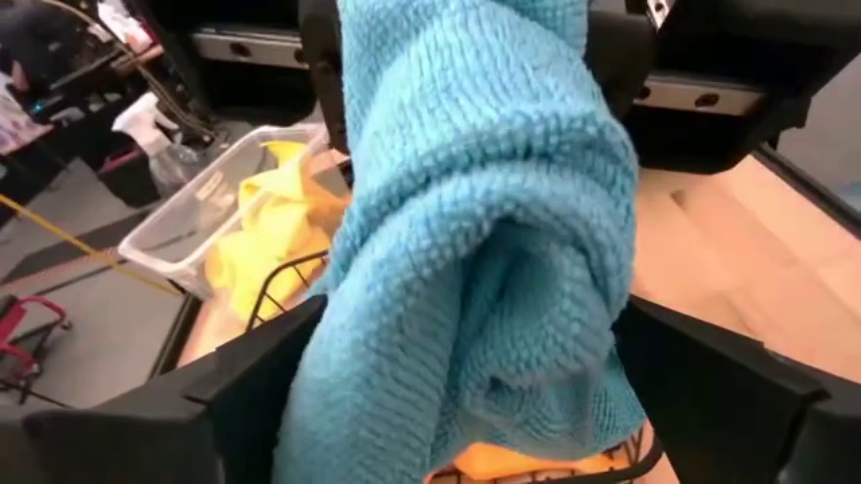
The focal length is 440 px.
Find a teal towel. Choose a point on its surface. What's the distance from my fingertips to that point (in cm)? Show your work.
Where the fingertips would meet: pixel (474, 322), depth ≈ 11.0 cm
Teal towel: pixel (459, 356), depth ≈ 8.4 cm
Forward = object depth - fingertip depth = 8.4 - 11.0 = -2.6 cm
Right of the fingertips ≈ -0.5 cm
Down from the fingertips ≈ 0.2 cm
Total distance = √(forward² + right² + down²) = √((-2.6)² + (-0.5)² + 0.2²) = 2.7 cm
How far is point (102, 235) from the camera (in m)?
3.623
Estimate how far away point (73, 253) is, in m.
3.623
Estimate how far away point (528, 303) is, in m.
0.077
